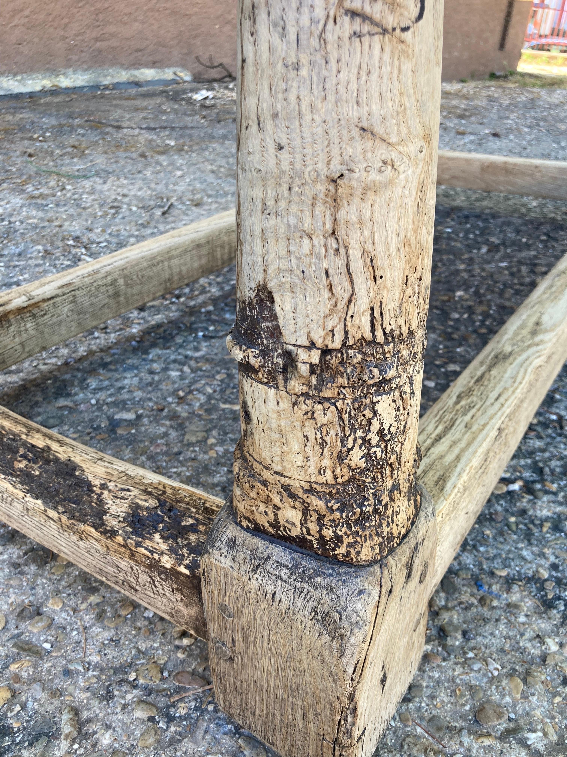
How far off is the pebble in gravel at column 69, row 726 from whoever took this picture in centimetres? Leave out the unit.
31

Find the distance between pixel column 290, row 96 and the camera. Measure in centimetres. Leave out the unit.
25

nearer the camera? pixel column 357, row 302 or pixel column 221, row 458
pixel column 357, row 302

Estimate how far from the lens pixel column 181, row 464 is. Measure in centimetres. Leave out the unit.
38

